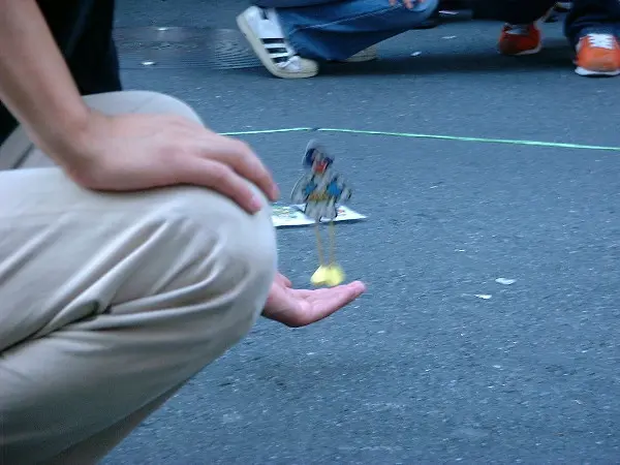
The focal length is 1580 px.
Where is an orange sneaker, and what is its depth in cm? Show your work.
Location: (520, 39)
Edge pixels: (497, 43), (541, 37)
Size in pixels = sqrt((541 - 497)**2 + (43 - 37)**2) = 44 px
Physical size ~ 13.4 cm
Depth = focal length * physical size / size in pixels = 1580 * 13.4 / 44 = 481.2 cm
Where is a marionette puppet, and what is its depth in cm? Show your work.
Location: (322, 208)
Edge pixels: (315, 141), (330, 286)
Size in pixels = sqrt((330 - 315)**2 + (286 - 141)**2) = 146 px
Physical size ~ 20.2 cm
Depth = focal length * physical size / size in pixels = 1580 * 20.2 / 146 = 218.6 cm
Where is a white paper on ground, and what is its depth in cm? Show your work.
Location: (302, 219)
Edge pixels: (272, 216), (365, 216)
Size in pixels = 365 - 272 = 93 px
Physical size ~ 17.6 cm
Depth = focal length * physical size / size in pixels = 1580 * 17.6 / 93 = 299.0 cm
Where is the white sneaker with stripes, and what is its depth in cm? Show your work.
Location: (273, 44)
Edge pixels: (243, 11), (303, 76)
Size in pixels = sqrt((303 - 243)**2 + (76 - 11)**2) = 88 px
Physical size ~ 24.4 cm
Depth = focal length * physical size / size in pixels = 1580 * 24.4 / 88 = 438.1 cm
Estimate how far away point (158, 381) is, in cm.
173.5
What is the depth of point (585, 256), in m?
2.757
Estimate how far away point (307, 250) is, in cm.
281.7
